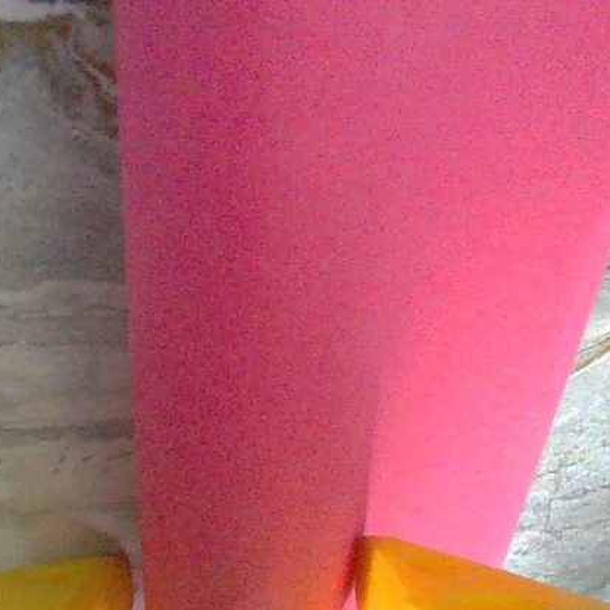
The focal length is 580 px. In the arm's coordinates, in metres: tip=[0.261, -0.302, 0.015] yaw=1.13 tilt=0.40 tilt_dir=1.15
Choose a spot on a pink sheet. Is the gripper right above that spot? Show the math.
Pink sheet: pixel (378, 191)
Going straight down, the gripper lands at: (228, 570)
Gap right in the image ≈ 0.017 m
Gap up in the image ≈ 0.059 m
Image right, in the arm's axes = (cos(yaw), sin(yaw)) = (cos(1.13), sin(1.13)) = (0.427, 0.904)
Image up, in the arm's axes = (-sin(yaw), cos(yaw)) = (-0.904, 0.427)
Move = gap right · image right + gap up · image up = 0.017 · (0.427, 0.904) + 0.059 · (-0.904, 0.427) = (-0.046, 0.041) m
Goal = tip + move = (0.261, -0.302) + (-0.046, 0.041) = (0.215, -0.261) m
Distance to move = √((-0.046)² + 0.041²) = 0.062 m
Lined up (within 0.02 m)? 0.062 ≥ 0.02, so no
